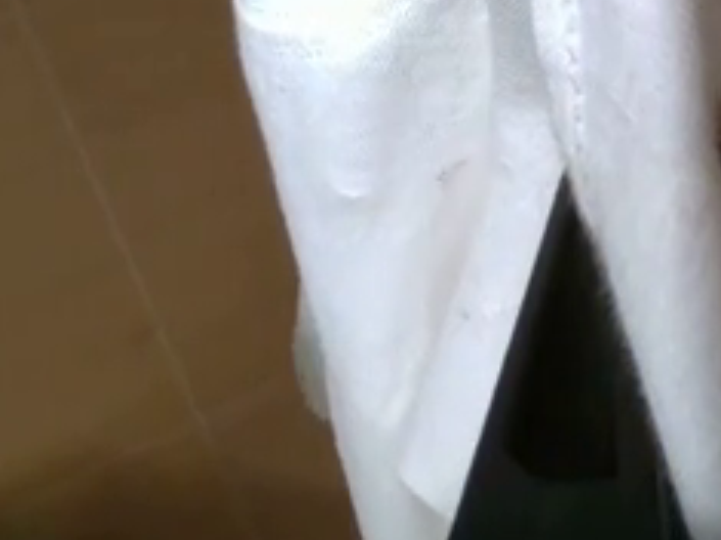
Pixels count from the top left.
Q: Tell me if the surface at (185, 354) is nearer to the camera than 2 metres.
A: Yes.
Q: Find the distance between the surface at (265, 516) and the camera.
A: 1.22 metres.
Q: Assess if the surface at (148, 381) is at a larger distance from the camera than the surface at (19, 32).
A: No.
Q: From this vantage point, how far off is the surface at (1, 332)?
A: 1.37 metres.
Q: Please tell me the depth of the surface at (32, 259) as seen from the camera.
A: 1.42 metres.
